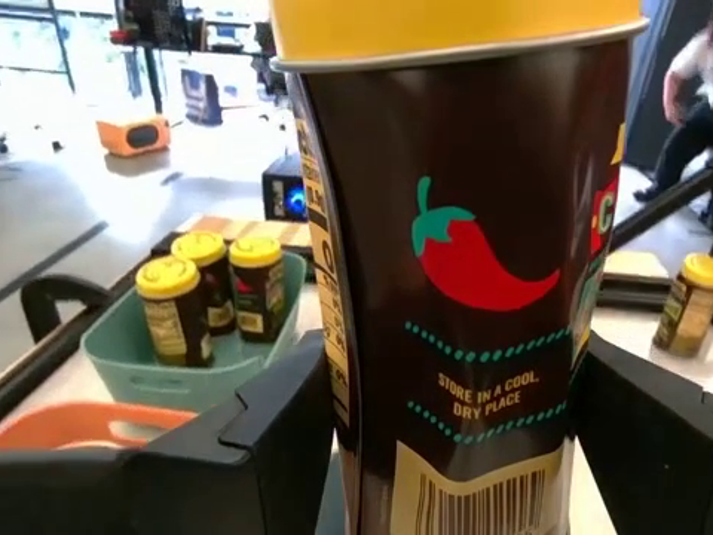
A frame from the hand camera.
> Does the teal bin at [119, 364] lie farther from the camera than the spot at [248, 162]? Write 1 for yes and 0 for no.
0
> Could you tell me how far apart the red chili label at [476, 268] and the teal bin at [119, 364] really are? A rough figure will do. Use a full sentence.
The 3D distance between the red chili label at [476, 268] and the teal bin at [119, 364] comes to 37 cm.
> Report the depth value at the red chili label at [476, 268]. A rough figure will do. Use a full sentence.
The camera depth at the red chili label at [476, 268] is 6 cm.
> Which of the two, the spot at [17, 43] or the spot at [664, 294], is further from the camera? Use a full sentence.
Of the two, the spot at [17, 43] and the spot at [664, 294], the farther is the spot at [17, 43].
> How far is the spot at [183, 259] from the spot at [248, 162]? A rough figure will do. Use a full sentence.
The estimated distance from the spot at [248, 162] to the spot at [183, 259] is 349 cm.
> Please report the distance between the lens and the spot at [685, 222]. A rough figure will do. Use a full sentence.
The image puts the spot at [685, 222] at a depth of 282 cm.
